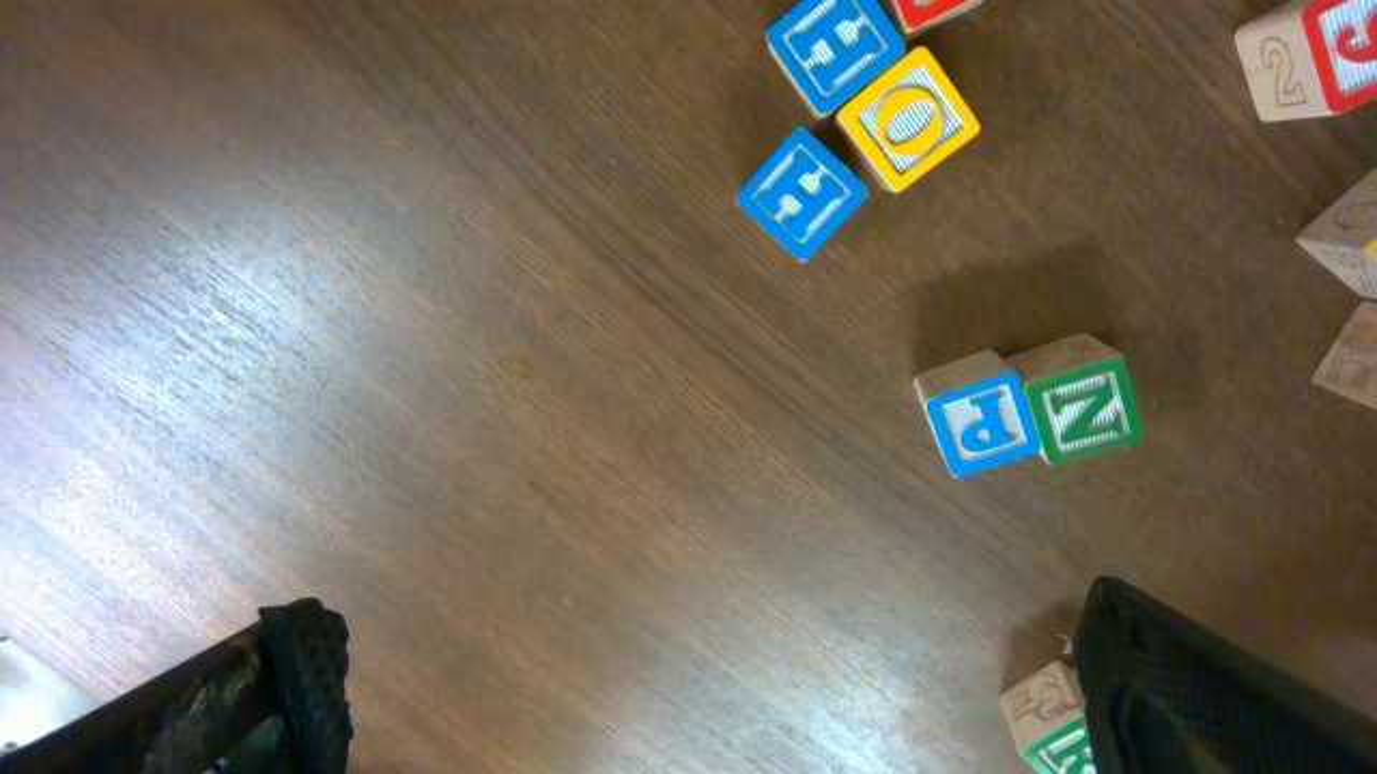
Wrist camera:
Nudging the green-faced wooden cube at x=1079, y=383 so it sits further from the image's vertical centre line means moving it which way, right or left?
Right

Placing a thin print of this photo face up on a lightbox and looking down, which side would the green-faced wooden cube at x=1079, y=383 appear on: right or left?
Right

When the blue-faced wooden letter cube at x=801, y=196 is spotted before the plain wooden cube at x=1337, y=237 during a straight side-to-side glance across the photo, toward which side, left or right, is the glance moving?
Right

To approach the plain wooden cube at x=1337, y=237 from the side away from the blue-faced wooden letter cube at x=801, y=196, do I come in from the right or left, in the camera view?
Right

